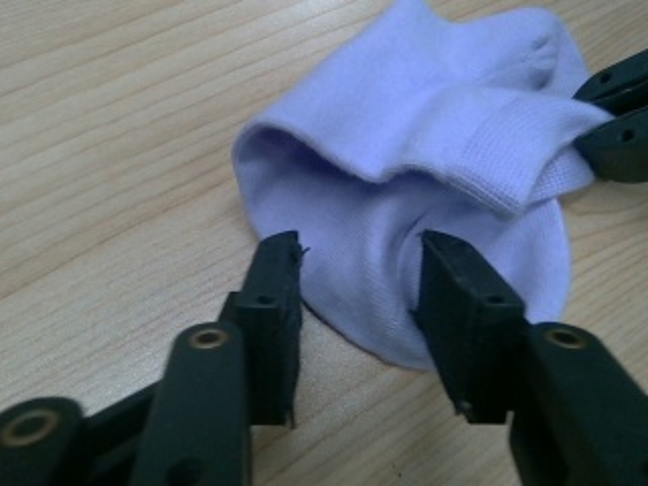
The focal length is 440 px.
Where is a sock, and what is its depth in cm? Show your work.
Location: (414, 203)
Edge pixels: (341, 49), (559, 316)
Size in the image = √((559 − 341)² + (316 − 49)²) = 345 px
Physical size ≈ 8.5 cm
Distance = focal length × physical size ÷ size in the image = 440 × 8.5 ÷ 345 = 10.8 cm
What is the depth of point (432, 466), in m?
0.10
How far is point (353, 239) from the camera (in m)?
0.11
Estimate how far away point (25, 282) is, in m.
0.11
